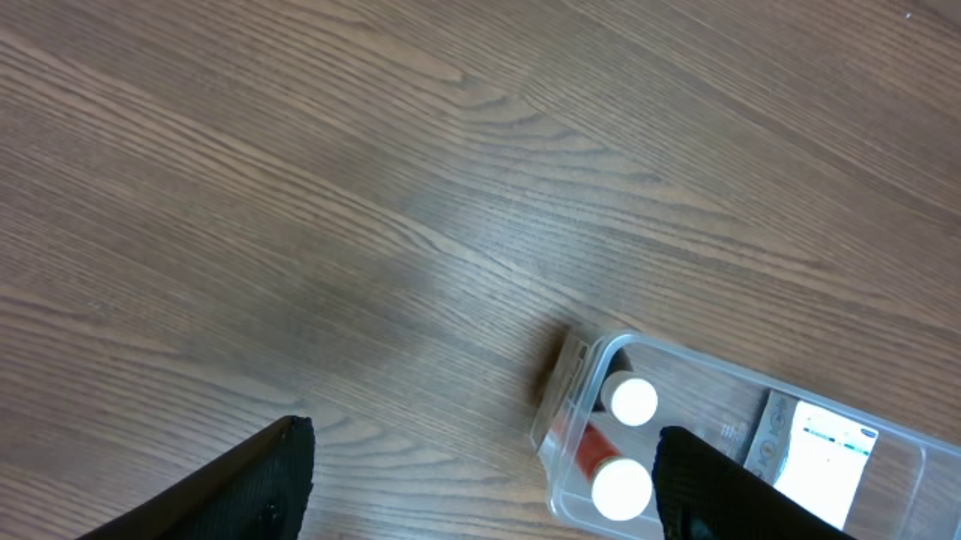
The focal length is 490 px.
* **the white cap located at x=632, y=405 width:** 2.9 centimetres
* **foreground pick, the white cap located at x=632, y=405 vs the container located at x=723, y=399:** the white cap
